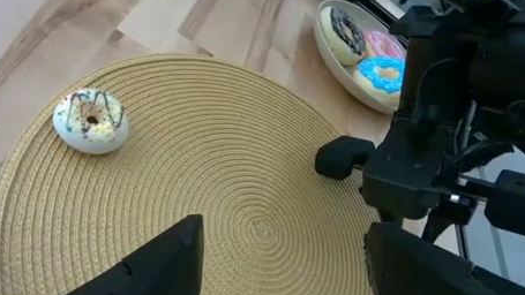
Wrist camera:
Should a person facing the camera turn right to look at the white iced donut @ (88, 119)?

Yes.

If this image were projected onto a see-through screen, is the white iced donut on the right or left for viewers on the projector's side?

Left.

